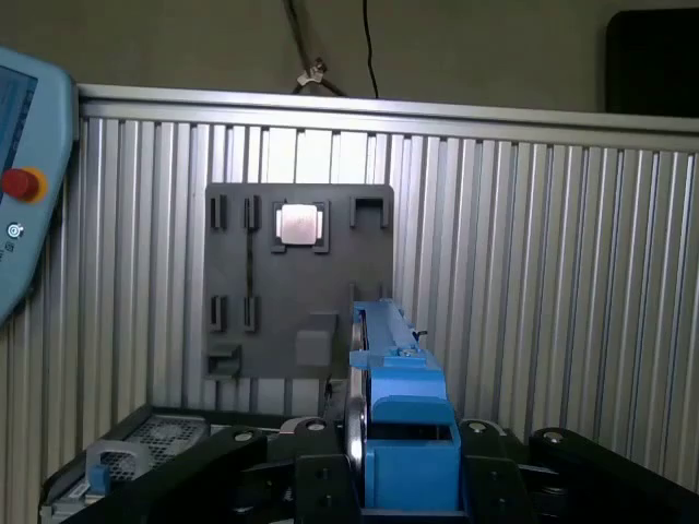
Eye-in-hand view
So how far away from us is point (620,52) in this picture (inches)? 47.3
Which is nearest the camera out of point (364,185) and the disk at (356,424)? disk at (356,424)
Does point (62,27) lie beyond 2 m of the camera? Nope.
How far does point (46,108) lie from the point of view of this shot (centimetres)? 42.9
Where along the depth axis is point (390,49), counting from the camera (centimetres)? 125.9
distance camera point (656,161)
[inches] 19.0
